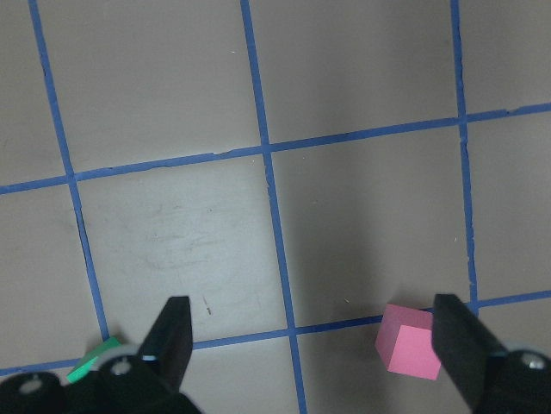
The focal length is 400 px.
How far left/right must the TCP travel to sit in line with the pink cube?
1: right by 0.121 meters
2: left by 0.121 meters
1: right by 0.121 meters
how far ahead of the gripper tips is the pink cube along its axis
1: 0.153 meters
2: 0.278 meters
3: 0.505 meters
2: 0.278 meters
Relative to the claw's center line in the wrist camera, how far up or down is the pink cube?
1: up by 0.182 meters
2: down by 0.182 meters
2: down by 0.182 meters
